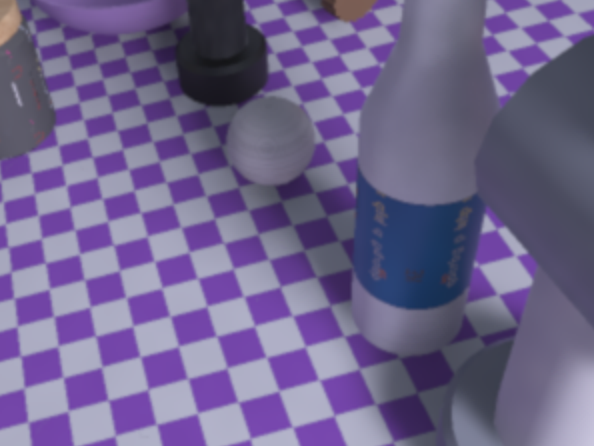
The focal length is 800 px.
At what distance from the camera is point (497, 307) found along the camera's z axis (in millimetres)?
464

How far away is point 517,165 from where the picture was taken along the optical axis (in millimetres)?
272

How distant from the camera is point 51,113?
0.568 m

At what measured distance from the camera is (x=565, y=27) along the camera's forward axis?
642 millimetres

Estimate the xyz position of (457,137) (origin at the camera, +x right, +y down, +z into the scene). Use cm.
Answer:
(6.3, -3.4, 33.7)

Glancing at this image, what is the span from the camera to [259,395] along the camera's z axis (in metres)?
0.426

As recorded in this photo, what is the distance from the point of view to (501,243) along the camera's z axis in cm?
49.6

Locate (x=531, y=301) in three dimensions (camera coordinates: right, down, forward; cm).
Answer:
(8.5, 2.9, 31.4)

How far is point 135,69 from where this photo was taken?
0.631 meters

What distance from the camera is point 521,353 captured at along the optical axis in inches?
12.97

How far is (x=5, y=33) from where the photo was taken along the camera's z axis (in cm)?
50.1

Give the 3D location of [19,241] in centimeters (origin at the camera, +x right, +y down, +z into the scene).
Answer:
(-18.2, 1.2, 50.7)
